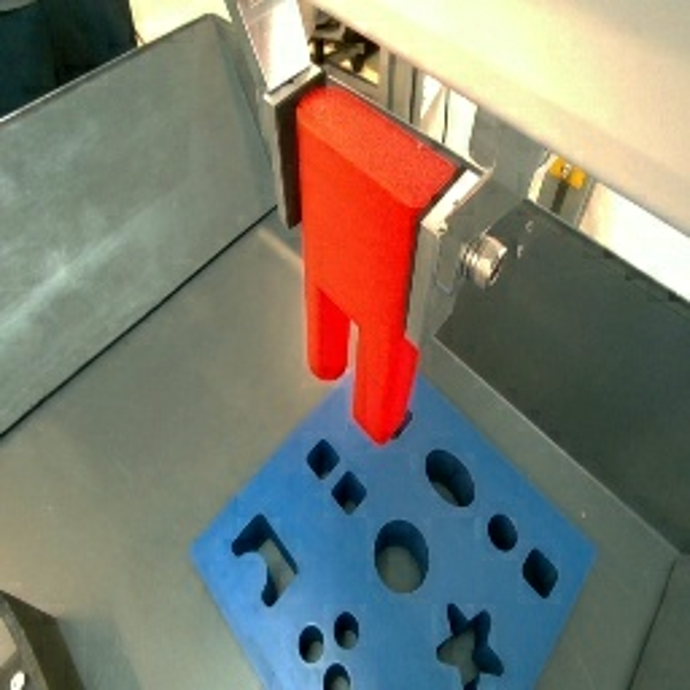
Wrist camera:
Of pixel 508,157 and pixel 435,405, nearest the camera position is pixel 508,157.
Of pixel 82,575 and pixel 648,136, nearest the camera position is pixel 648,136.
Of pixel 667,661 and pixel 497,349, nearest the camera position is pixel 667,661.
